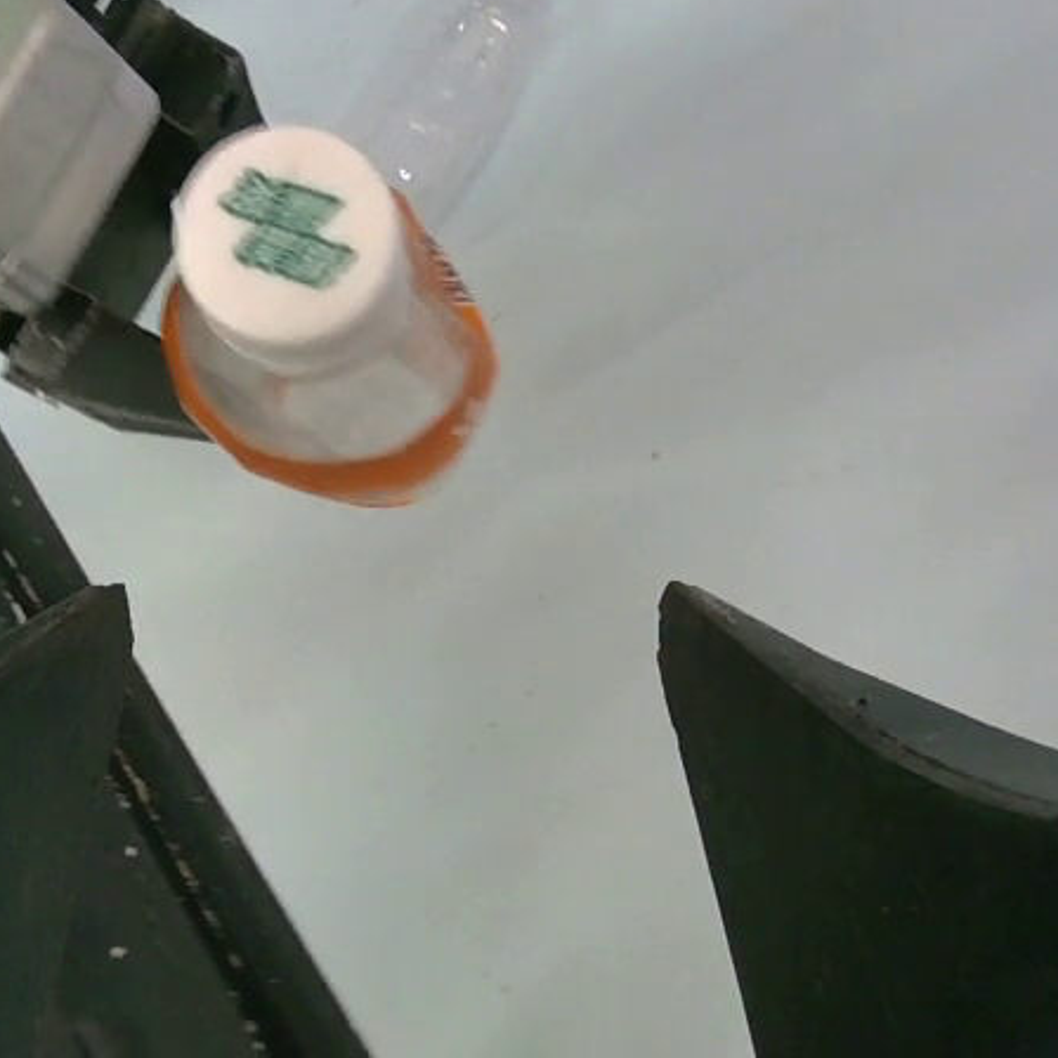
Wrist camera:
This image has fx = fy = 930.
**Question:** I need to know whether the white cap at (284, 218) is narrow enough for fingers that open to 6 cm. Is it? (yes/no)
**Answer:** Yes

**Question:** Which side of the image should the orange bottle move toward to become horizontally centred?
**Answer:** right

